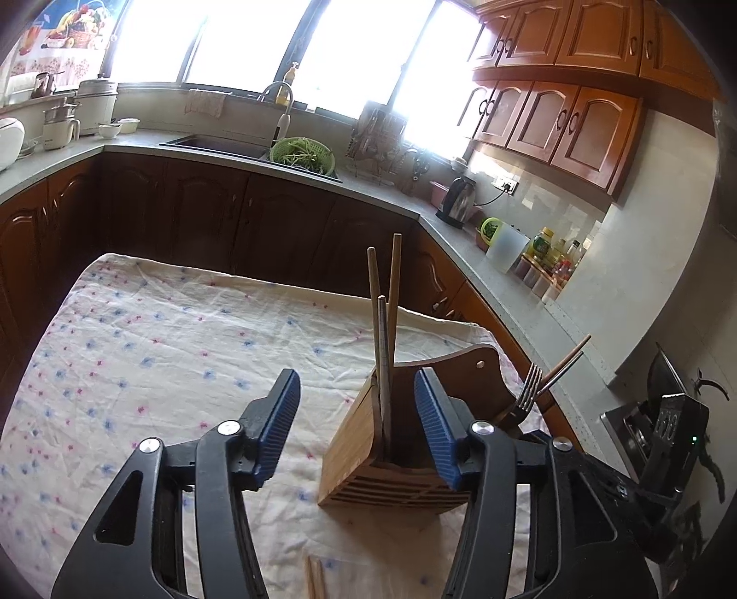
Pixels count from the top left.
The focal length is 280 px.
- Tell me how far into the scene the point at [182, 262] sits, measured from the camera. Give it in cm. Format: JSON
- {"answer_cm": 109.7}
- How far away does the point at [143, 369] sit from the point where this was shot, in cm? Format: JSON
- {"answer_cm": 25.0}
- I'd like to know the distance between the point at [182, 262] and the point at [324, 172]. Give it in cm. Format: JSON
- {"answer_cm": 76.0}
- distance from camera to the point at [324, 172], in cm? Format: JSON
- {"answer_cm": 118.5}
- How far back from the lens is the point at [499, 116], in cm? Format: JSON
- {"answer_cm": 107.3}
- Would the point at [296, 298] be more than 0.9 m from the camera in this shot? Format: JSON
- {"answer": false}
